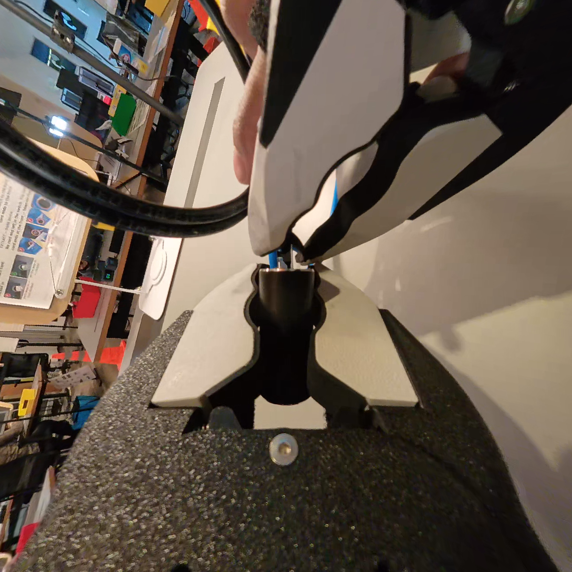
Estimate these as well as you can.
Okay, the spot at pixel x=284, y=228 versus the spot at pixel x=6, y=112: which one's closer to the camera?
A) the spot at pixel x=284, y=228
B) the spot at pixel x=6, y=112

A

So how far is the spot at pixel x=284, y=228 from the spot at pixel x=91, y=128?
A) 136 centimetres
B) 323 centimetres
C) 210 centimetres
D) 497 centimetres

B

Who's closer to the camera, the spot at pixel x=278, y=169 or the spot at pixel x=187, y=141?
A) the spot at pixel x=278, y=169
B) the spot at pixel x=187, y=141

A

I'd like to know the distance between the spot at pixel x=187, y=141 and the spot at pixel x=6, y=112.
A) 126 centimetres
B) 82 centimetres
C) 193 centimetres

A

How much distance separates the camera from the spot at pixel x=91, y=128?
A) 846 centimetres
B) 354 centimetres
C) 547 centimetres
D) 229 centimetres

D

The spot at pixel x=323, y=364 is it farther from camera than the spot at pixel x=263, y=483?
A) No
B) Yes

B

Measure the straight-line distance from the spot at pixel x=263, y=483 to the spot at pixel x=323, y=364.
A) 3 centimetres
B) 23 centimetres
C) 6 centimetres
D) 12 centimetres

A

